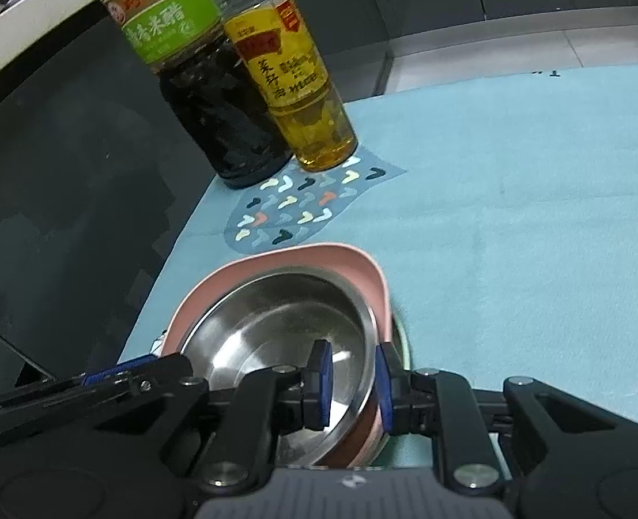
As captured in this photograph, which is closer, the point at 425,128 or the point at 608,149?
the point at 608,149

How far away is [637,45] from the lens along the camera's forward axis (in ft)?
3.385

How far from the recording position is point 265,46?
266mm

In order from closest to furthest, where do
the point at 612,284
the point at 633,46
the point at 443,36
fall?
the point at 612,284, the point at 633,46, the point at 443,36

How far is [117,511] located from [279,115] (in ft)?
0.991

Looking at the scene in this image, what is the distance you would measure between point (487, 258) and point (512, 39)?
4.927 ft

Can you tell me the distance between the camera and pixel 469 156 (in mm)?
283

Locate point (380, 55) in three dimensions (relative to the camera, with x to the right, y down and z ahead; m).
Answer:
(0.207, -0.713, 1.368)

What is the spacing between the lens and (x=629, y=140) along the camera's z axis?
0.228 metres

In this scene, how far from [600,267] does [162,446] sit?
0.215m

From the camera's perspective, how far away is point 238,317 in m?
0.207

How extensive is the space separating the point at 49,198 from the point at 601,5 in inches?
66.08

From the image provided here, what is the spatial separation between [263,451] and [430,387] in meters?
0.047

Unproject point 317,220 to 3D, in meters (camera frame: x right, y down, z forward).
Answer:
(-0.001, -0.028, 0.307)

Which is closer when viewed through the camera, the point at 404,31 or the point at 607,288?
the point at 607,288

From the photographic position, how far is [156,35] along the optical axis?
0.267 m

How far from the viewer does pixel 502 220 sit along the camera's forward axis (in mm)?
237

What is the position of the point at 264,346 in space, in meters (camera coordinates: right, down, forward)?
(-0.027, 0.042, 0.206)

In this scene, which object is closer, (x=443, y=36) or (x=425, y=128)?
(x=425, y=128)

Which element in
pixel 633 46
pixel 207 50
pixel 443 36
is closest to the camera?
pixel 207 50

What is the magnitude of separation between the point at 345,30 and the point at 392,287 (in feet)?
3.532

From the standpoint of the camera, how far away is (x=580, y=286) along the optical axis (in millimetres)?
189

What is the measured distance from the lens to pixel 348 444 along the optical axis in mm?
132
